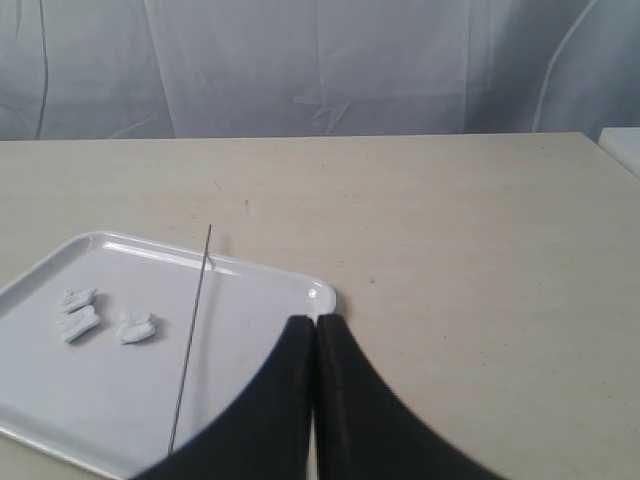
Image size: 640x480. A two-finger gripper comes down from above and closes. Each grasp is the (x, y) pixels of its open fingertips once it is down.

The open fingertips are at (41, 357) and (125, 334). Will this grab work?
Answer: No

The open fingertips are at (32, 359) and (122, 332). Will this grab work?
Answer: No

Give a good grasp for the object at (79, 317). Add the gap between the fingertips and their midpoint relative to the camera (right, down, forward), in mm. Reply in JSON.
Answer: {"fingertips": [[35, 327], [119, 305]], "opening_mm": 60, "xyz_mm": [-184, 74, 381]}

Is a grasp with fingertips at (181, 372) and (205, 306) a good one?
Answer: No

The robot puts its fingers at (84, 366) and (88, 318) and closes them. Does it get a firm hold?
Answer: No

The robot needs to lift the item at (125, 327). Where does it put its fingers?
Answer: [[109, 339], [166, 321]]

